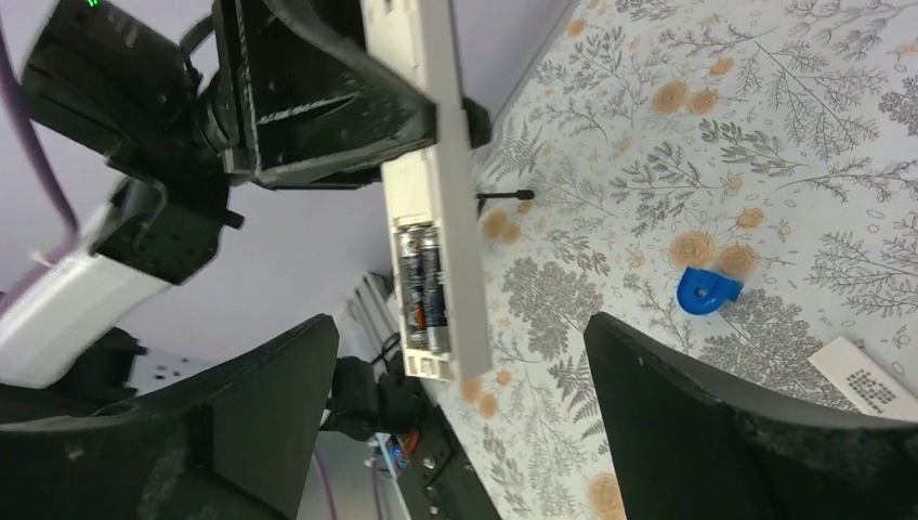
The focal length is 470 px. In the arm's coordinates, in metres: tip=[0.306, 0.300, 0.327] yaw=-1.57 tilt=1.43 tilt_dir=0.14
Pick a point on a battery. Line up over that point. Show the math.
Battery: pixel (434, 295)
Going straight down, the gripper lands at: (766, 431)
Offset right in the image ≈ -0.018 m
Offset up in the image ≈ 0.017 m
Image right, in the arm's axes = (cos(yaw), sin(yaw)) = (cos(-1.57), sin(-1.57)) = (0.001, -1.000)
Image up, in the arm's axes = (-sin(yaw), cos(yaw)) = (1.000, 0.001)
Move = offset right · image right + offset up · image up = -0.018 · (0.001, -1.000) + 0.017 · (1.000, 0.001) = (0.017, 0.018) m
Goal = tip + move = (0.306, 0.300) + (0.017, 0.018) = (0.323, 0.318) m
Length of the move = √(0.017² + 0.018²) = 0.025 m
Lined up before moving (within 0.02 m)? 0.025 ≥ 0.02, so no
